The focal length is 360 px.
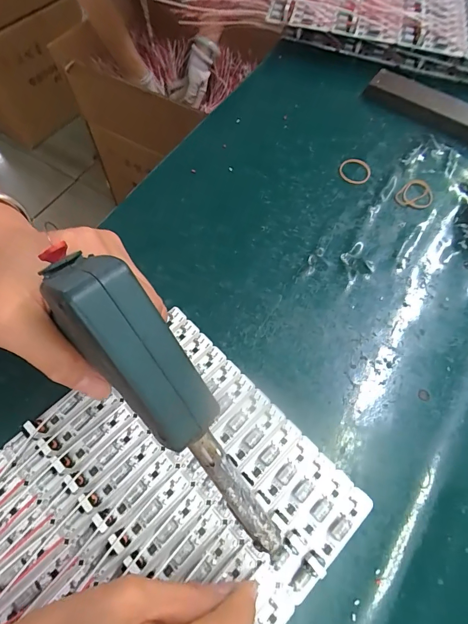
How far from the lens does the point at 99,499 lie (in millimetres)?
227

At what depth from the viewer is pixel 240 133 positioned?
38.4 cm

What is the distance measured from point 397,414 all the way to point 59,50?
942mm

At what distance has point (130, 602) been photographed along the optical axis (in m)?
0.164

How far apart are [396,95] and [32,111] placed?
4.567ft

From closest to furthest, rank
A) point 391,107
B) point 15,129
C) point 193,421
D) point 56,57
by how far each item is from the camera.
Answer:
point 193,421
point 391,107
point 56,57
point 15,129

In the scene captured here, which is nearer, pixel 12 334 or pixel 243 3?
pixel 12 334

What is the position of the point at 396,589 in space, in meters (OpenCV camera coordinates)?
(0.096, 0.163, 0.210)

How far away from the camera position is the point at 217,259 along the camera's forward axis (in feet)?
1.015

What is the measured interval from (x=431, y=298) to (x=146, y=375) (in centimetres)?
25.7

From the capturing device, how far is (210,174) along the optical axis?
0.351 meters

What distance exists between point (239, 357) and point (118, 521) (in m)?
0.131

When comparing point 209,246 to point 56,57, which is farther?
point 56,57

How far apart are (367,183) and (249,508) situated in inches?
12.20

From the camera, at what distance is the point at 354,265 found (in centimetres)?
31.1

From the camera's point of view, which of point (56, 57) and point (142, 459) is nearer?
point (142, 459)

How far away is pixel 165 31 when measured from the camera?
935 mm

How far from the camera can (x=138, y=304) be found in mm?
135

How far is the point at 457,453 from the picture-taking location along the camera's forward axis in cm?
24.2

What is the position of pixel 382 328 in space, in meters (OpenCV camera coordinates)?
(0.118, 0.013, 0.286)

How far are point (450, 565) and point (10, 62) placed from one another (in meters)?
1.629

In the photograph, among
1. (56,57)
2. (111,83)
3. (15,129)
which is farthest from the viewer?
(15,129)

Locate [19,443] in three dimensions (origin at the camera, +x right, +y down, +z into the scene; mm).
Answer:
(-141, 86, 235)
